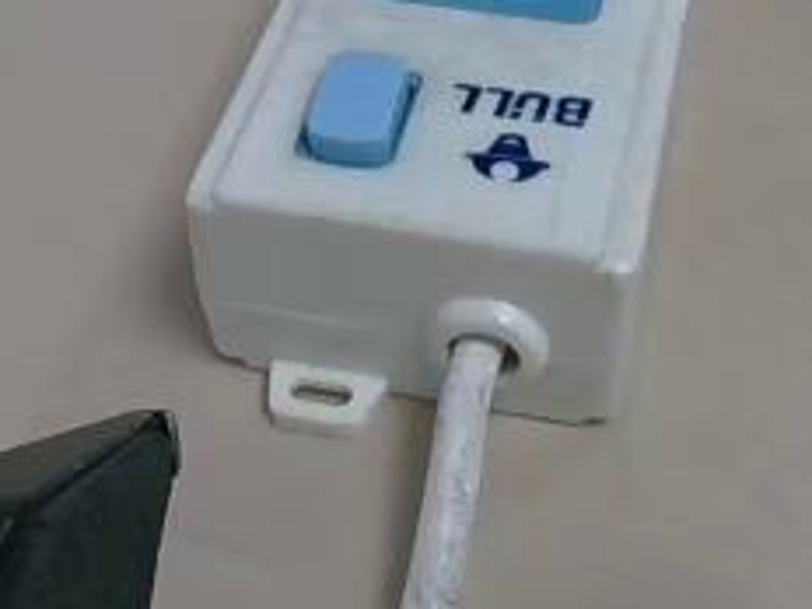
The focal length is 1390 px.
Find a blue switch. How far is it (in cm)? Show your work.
Pixel: (365, 92)
Endpoints: (317, 95), (403, 124)
Apparent size = √((403 - 317)² + (124 - 95)²) = 91 px
Real size ≈ 1.2 cm
Depth = focal length · real size / apparent size = 1390 · 1.2 / 91 = 18.3 cm
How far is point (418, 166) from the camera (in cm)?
17.0
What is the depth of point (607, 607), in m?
0.169
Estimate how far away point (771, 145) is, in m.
0.220
